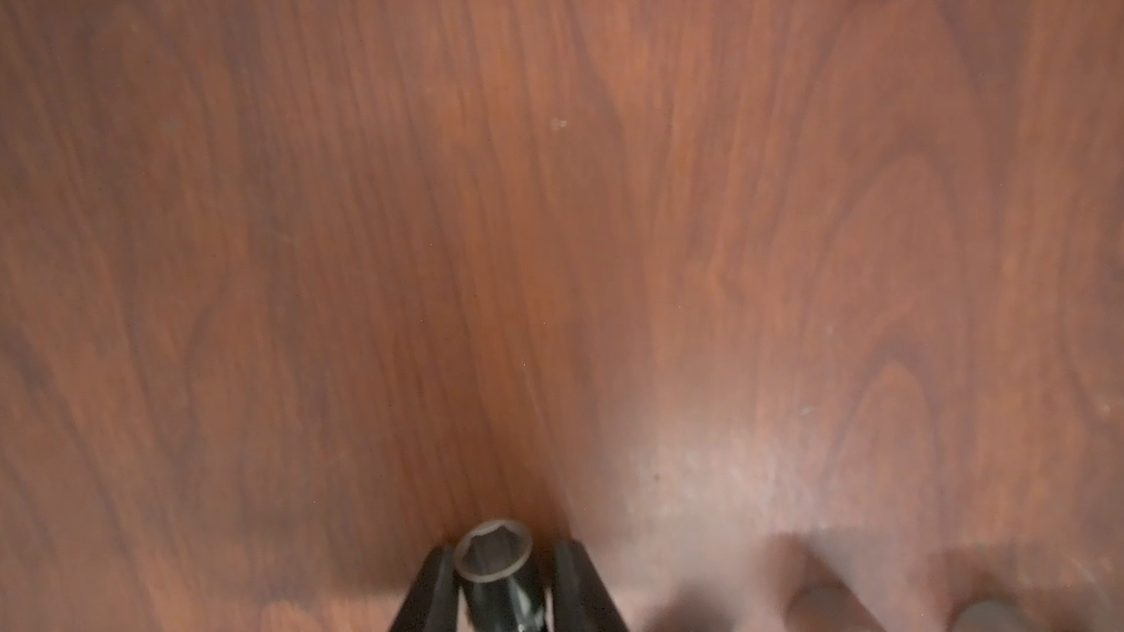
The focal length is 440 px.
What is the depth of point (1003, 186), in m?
0.08
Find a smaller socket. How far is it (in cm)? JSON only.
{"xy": [502, 589], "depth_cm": 8.4}
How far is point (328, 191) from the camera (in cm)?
8.2
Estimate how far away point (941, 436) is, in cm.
9.1
